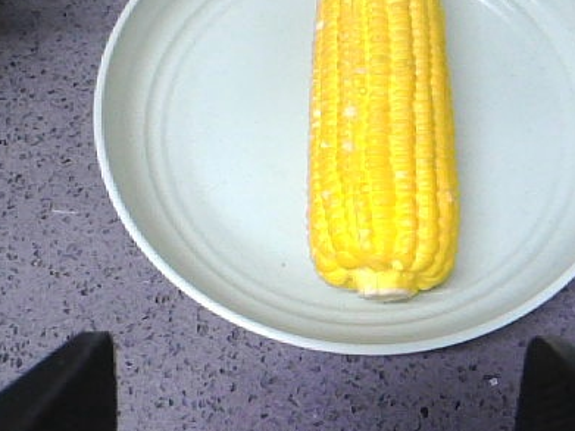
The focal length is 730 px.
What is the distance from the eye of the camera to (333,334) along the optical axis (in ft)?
0.782

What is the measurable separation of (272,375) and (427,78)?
0.113 metres

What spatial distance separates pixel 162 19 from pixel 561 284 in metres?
0.180

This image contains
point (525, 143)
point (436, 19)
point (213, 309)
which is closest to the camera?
point (213, 309)

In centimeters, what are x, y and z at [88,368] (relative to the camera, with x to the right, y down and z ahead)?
(-2.8, 2.1, 10.5)

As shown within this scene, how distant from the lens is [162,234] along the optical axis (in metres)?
0.255

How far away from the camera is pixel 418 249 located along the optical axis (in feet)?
0.726

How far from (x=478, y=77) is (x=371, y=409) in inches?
5.36

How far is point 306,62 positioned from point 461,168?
0.246ft

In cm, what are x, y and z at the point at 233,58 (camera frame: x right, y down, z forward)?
(-2.2, -6.3, 29.3)

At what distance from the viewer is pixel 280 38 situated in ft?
0.970

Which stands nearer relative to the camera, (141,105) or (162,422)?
(162,422)

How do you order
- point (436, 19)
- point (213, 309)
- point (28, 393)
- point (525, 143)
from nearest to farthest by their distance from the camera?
point (28, 393), point (213, 309), point (436, 19), point (525, 143)

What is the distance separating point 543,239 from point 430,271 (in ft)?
0.183

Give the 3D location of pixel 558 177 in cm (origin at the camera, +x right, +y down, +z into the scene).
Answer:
(10.1, -1.4, 26.6)

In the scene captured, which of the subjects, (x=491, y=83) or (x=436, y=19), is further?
(x=491, y=83)

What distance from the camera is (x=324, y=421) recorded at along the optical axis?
24.3 centimetres

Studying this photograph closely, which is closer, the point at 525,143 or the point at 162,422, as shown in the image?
the point at 162,422

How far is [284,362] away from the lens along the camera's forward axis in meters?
0.251

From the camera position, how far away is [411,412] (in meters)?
0.242

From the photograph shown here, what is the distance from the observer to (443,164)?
23.2cm

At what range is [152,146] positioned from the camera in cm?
27.6
